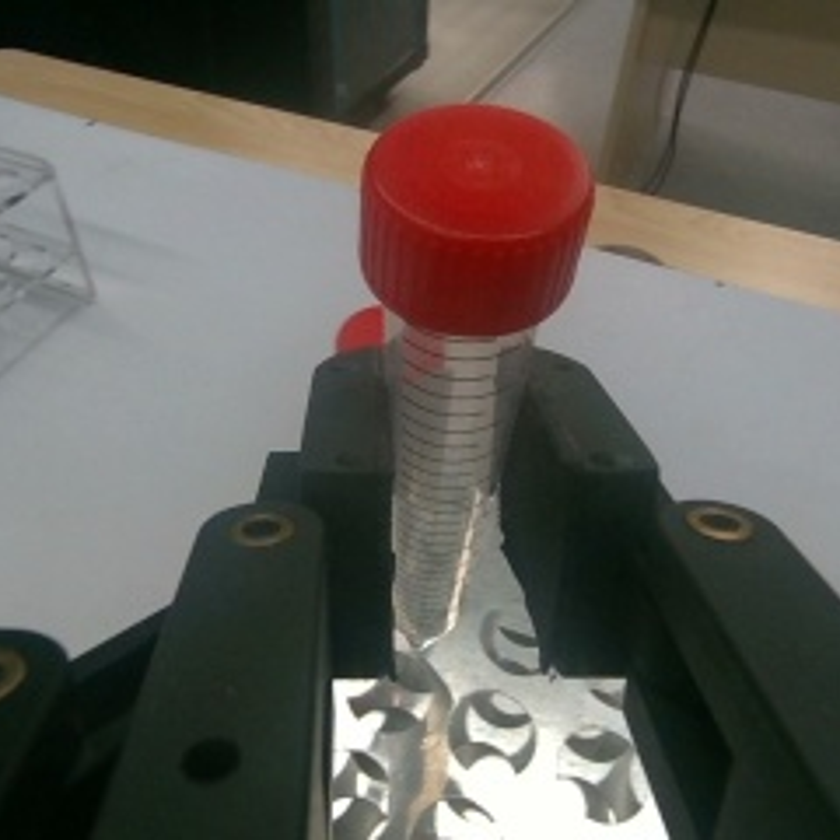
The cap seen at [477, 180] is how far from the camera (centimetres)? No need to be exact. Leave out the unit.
6

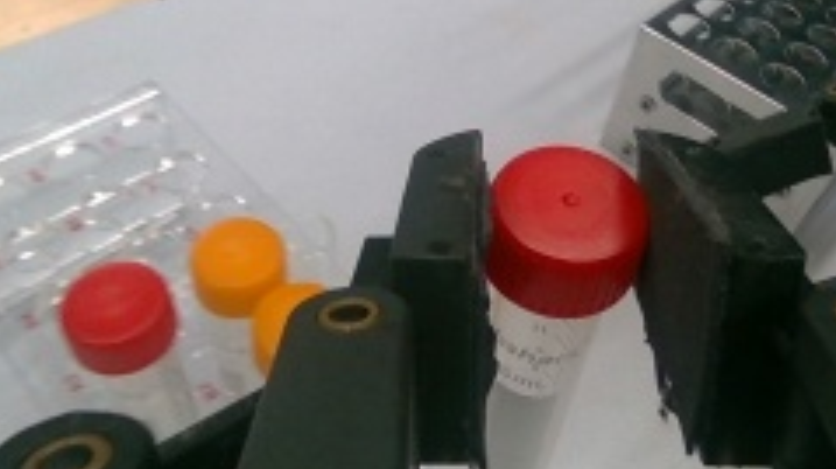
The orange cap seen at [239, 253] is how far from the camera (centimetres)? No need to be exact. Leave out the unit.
17

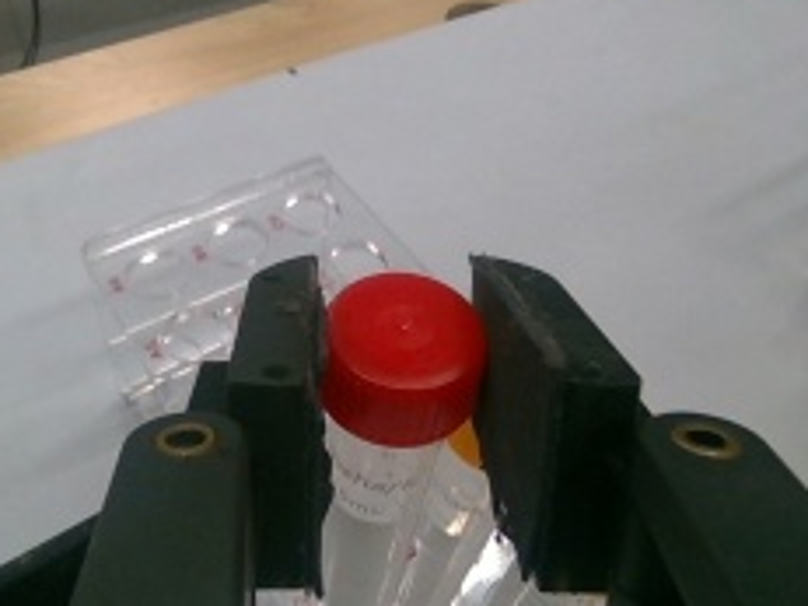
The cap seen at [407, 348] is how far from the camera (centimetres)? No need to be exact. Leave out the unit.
9

